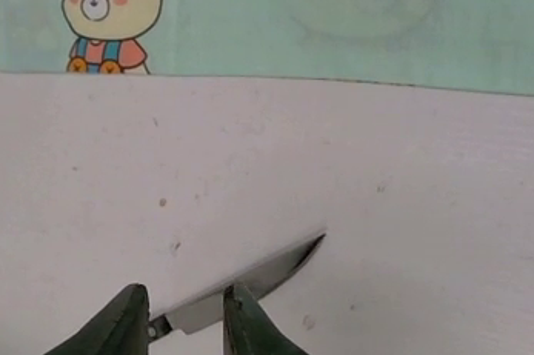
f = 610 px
the knife near [194, 315] fingertip range: 21.8 cm
